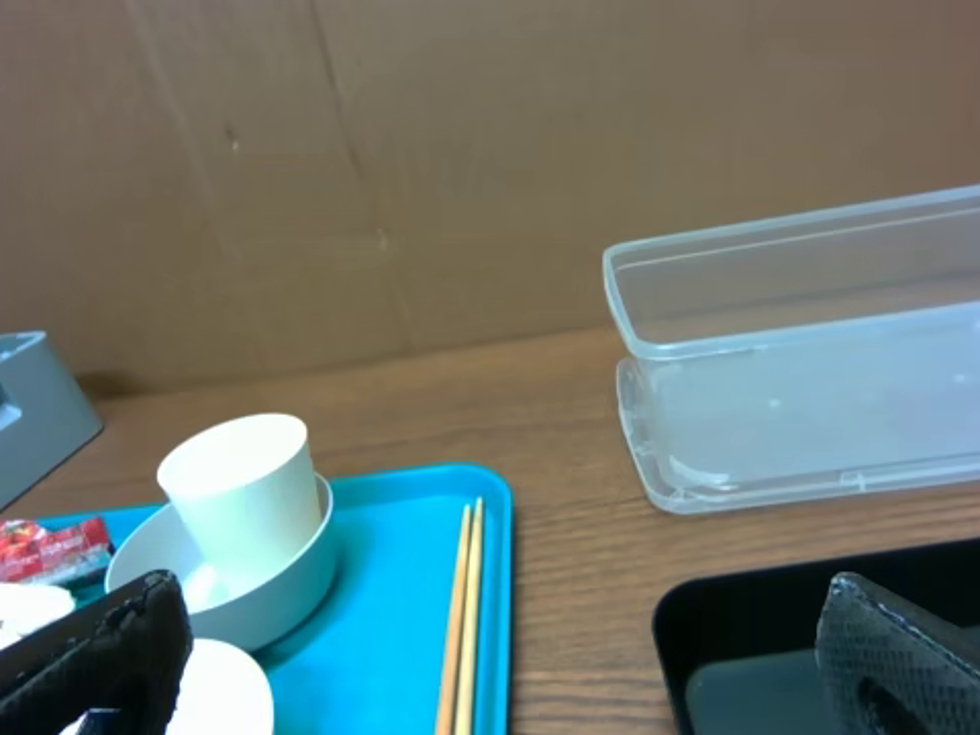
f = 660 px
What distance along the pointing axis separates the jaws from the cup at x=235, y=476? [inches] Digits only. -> 8.4
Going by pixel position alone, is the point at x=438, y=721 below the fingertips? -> yes
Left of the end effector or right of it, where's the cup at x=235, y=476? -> left
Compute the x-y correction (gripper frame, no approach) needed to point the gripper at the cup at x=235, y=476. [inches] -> left by 5.4 and down by 4.8
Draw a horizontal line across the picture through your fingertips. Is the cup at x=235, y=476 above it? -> yes
